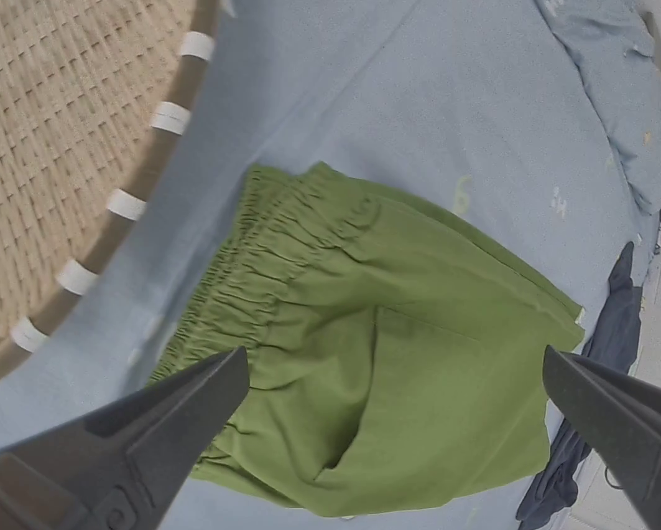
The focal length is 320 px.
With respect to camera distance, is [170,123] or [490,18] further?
[490,18]

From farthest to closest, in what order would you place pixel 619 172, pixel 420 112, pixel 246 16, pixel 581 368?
pixel 619 172, pixel 420 112, pixel 246 16, pixel 581 368

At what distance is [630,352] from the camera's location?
651 millimetres

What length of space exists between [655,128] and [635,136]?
107 millimetres

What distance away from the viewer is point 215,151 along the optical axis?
16.5cm

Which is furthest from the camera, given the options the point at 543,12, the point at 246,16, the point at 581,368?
the point at 543,12

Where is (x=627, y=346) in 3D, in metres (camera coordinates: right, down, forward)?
(0.778, 0.268, 0.647)

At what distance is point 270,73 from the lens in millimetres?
167

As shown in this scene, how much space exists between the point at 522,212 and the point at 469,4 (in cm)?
22.5

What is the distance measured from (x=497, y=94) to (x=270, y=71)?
0.224 meters

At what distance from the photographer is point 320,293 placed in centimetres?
17.9

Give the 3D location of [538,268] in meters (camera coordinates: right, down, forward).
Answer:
(0.248, 0.012, 0.340)

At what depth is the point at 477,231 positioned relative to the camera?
262 millimetres

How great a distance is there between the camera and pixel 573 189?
36.1 cm

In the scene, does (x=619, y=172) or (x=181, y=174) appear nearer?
(x=181, y=174)

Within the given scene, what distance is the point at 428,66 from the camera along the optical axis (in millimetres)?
213

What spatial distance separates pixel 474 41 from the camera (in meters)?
0.230

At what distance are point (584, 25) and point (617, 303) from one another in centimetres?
53.0

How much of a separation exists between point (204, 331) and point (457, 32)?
29.6 centimetres

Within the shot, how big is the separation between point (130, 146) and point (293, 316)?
0.370 ft

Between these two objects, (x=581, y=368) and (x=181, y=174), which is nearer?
(x=581, y=368)

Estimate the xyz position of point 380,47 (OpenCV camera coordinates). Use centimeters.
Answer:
(3.1, -15.3, 19.3)

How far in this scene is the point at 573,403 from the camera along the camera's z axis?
74 mm
